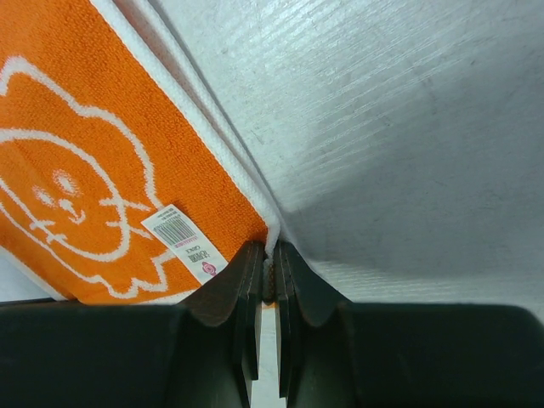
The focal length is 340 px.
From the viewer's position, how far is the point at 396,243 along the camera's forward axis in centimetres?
12.4

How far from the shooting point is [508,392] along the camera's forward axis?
2.8 centimetres

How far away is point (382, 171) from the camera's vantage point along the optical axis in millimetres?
111

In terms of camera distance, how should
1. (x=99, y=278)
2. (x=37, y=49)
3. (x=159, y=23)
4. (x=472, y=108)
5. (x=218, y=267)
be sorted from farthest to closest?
(x=99, y=278), (x=218, y=267), (x=37, y=49), (x=159, y=23), (x=472, y=108)

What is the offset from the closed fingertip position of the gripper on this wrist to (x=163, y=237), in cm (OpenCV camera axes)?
(-5.3, -0.1, 2.6)

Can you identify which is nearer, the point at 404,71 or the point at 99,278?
the point at 404,71

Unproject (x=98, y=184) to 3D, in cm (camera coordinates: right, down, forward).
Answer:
(-8.9, -0.9, 17.2)

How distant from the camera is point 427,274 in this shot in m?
0.126

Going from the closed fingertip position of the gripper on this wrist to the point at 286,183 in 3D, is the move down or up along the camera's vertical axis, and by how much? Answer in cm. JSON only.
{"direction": "up", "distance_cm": 2.6}

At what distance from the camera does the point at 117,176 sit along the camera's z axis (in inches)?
6.36

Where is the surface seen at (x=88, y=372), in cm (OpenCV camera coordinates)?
(-1.6, 1.5, 2.9)

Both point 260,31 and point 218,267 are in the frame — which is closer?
point 260,31

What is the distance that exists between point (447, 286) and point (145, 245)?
0.493ft

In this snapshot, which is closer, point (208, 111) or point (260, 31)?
point (260, 31)

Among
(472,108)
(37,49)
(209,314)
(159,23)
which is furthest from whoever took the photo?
(37,49)

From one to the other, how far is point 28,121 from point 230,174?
0.366ft

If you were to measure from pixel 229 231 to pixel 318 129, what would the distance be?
0.213 feet

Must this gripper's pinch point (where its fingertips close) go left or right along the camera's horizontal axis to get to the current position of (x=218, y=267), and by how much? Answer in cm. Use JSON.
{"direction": "left", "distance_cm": 2.4}

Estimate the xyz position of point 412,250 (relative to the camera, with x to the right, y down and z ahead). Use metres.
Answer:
(0.052, 0.017, 0.123)

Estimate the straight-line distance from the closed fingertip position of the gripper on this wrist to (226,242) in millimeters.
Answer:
20

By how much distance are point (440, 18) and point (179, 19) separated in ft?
0.262

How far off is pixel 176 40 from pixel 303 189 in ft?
0.230

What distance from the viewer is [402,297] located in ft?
0.451

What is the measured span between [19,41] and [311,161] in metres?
0.126

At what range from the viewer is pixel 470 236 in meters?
0.110

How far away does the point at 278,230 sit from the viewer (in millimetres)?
139

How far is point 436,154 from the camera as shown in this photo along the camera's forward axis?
100 millimetres
